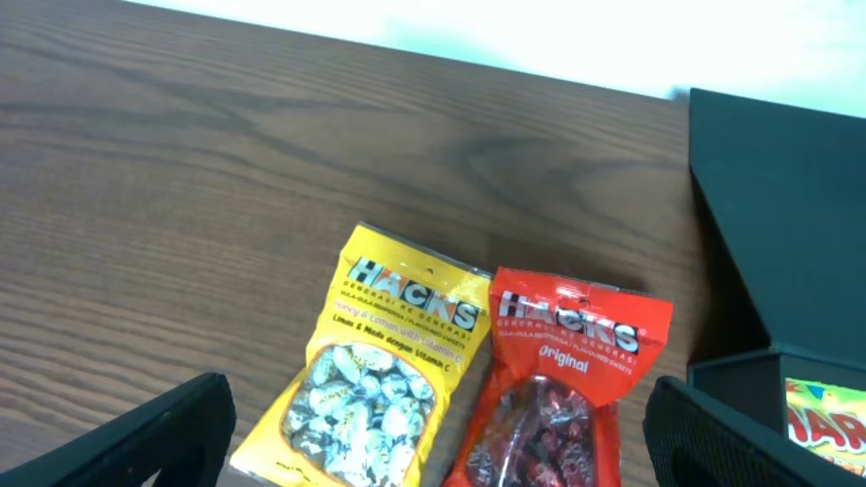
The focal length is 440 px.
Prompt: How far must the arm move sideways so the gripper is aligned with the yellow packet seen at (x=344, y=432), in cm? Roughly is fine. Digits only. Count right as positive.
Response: -5

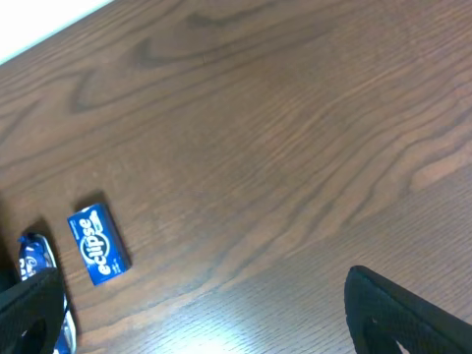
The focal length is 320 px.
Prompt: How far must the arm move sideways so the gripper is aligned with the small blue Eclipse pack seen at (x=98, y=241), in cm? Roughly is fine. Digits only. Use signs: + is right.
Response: -11

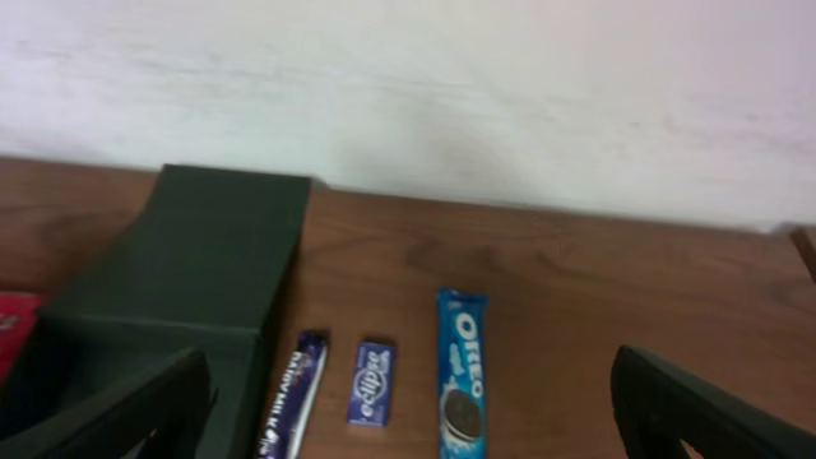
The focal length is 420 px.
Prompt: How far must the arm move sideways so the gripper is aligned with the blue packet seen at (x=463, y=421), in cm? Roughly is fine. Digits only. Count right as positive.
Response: +5

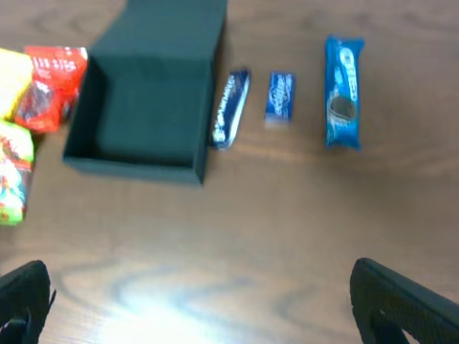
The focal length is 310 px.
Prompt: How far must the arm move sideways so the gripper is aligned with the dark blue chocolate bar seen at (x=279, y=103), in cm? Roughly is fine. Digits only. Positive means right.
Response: +13

